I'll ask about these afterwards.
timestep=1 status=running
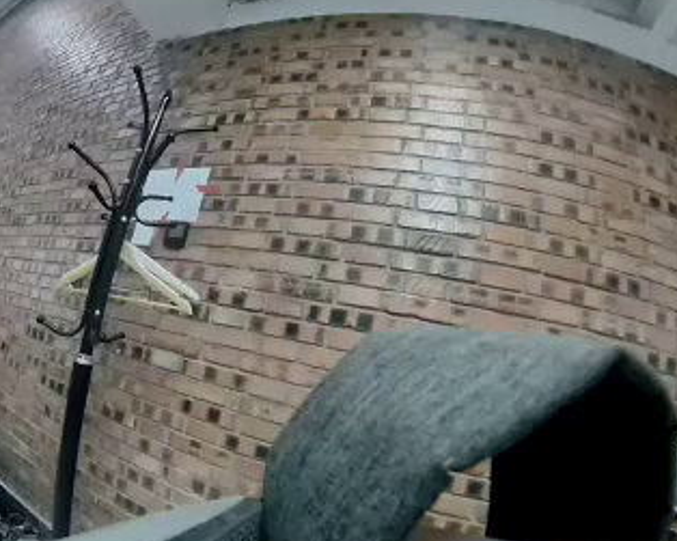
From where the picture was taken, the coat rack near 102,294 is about 64 centimeters away.
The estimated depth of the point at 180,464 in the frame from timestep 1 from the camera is 78 centimeters.
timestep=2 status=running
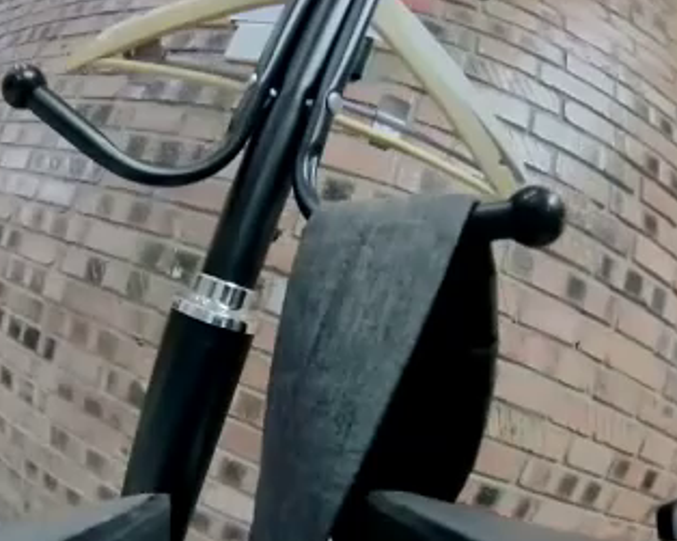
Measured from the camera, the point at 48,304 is 47 centimeters away.
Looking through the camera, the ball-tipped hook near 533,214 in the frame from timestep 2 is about 10 centimeters away.
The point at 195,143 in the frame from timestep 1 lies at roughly 113 centimeters from the camera.
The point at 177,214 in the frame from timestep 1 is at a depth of 105 centimeters.
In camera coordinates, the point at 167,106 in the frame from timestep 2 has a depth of 52 centimeters.
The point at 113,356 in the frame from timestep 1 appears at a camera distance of 92 centimeters.
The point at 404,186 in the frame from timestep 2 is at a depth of 50 centimeters.
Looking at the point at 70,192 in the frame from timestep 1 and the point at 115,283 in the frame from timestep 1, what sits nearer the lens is the point at 115,283 in the frame from timestep 1.
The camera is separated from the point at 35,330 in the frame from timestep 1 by 102 centimeters.
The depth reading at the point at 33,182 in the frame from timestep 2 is 51 centimeters.
